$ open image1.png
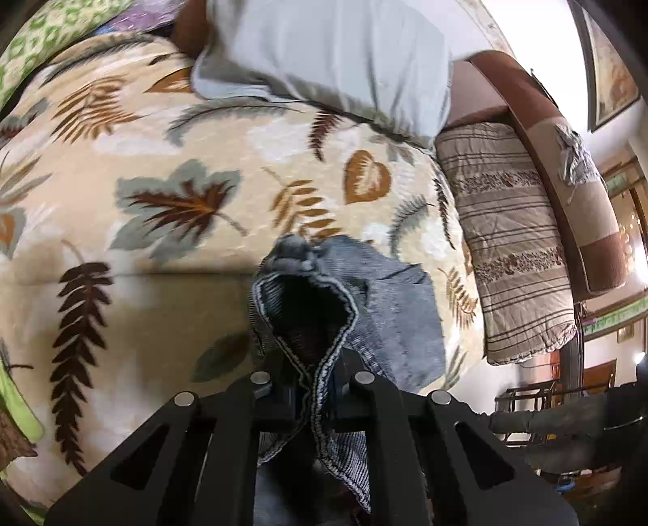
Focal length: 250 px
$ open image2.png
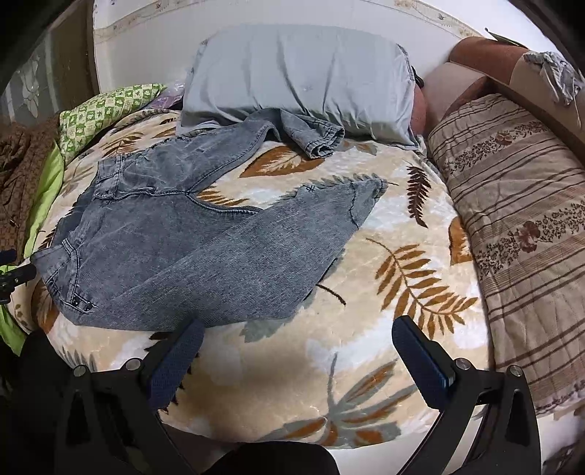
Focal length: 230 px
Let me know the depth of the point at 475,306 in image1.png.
Roughly 507mm.
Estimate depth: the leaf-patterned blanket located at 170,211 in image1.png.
Somewhere near 229mm.
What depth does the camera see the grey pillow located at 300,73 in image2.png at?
Depth: 425mm.
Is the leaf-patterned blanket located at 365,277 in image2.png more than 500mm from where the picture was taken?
no
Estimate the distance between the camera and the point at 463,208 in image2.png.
Roughly 354mm.
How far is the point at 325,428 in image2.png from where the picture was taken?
Approximately 165mm.
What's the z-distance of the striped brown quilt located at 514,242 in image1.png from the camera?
518mm.
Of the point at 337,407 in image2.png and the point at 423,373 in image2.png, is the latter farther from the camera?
no
